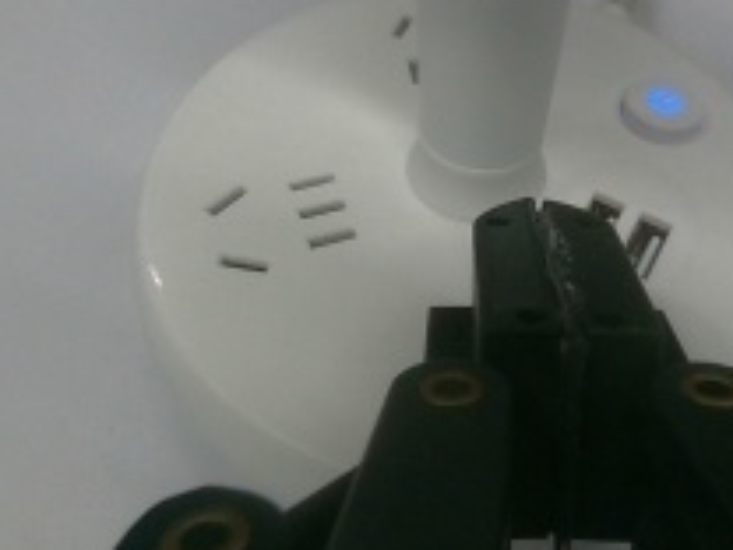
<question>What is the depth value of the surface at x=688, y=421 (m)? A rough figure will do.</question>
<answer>0.07</answer>
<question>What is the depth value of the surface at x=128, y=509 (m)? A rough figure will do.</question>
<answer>0.13</answer>
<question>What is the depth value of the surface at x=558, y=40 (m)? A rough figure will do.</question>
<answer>0.11</answer>
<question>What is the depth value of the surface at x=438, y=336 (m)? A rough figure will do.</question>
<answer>0.09</answer>
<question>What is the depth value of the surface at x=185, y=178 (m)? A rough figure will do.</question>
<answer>0.14</answer>
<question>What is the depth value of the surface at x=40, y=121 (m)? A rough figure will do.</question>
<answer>0.19</answer>
